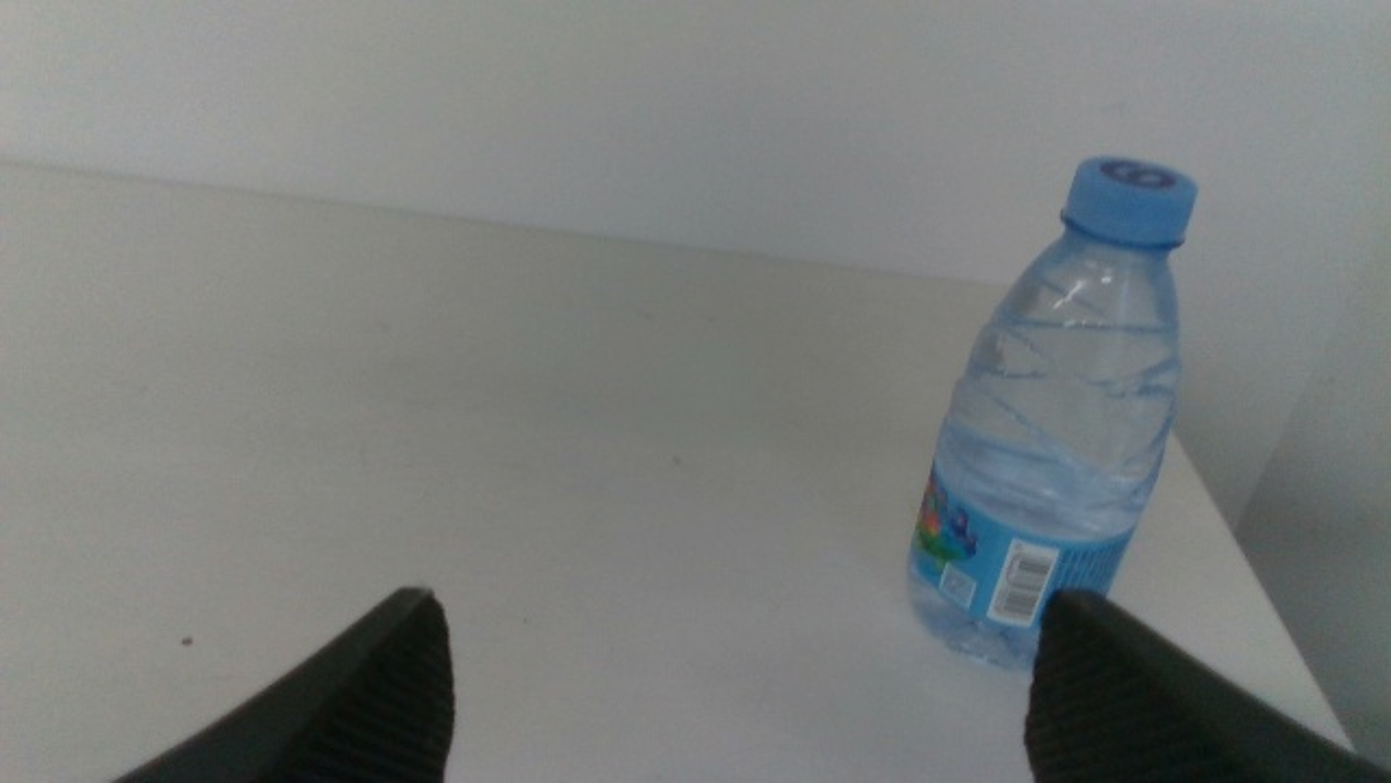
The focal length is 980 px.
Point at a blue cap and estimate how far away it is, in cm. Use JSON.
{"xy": [1133, 196], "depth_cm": 25.5}
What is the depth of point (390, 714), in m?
0.097
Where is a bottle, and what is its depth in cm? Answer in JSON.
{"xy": [1059, 416], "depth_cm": 28.4}
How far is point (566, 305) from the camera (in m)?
0.516
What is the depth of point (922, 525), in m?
0.328
